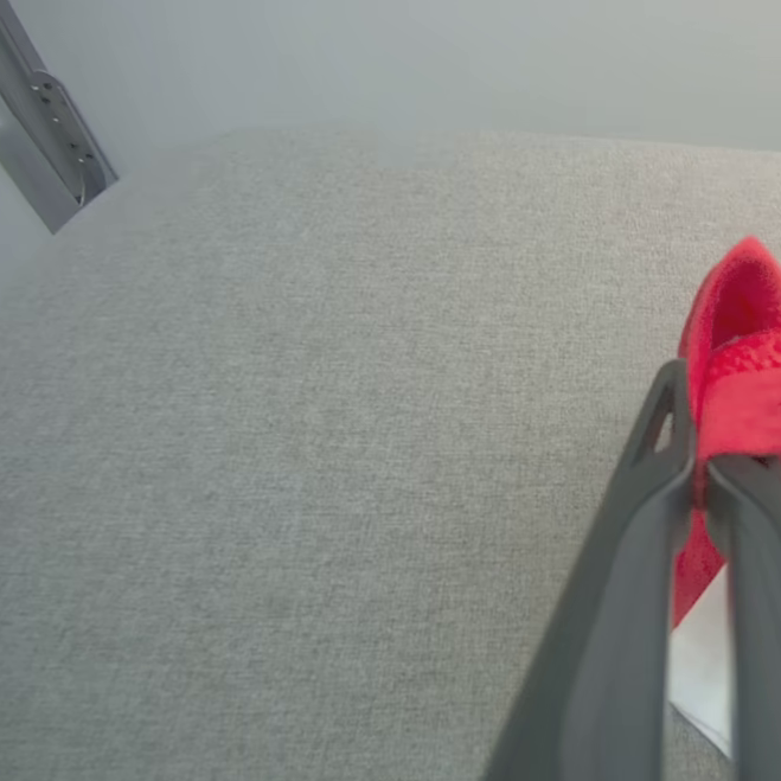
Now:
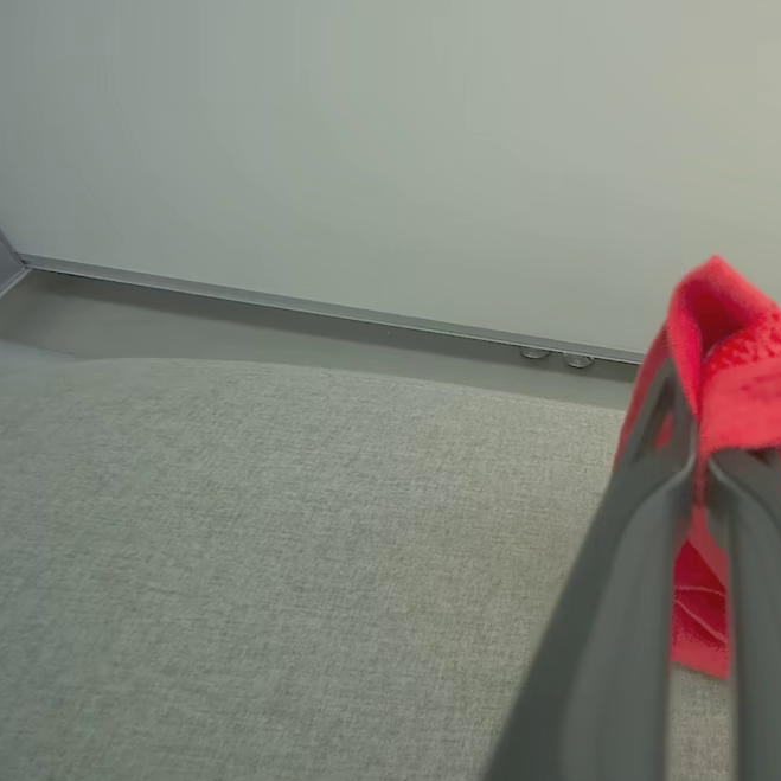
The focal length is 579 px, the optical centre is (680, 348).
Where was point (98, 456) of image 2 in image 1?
[283, 136]
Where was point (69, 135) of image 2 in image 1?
[156, 78]
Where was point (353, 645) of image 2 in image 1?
[450, 175]
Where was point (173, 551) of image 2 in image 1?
[342, 155]
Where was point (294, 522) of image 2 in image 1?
[403, 144]
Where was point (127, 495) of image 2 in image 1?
[307, 143]
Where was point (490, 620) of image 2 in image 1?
[521, 167]
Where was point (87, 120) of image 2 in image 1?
[170, 61]
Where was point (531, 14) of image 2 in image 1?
out of view
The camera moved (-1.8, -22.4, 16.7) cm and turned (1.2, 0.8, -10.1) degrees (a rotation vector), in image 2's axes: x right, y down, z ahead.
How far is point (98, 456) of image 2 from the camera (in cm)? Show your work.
Same point in image 1: (283, 136)
Lens distortion: too large to triangulate
Estimated depth ≈ 21.6 cm
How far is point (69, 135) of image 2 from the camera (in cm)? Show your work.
Same point in image 1: (156, 78)
Lens distortion: too large to triangulate
Estimated depth ≈ 49.3 cm
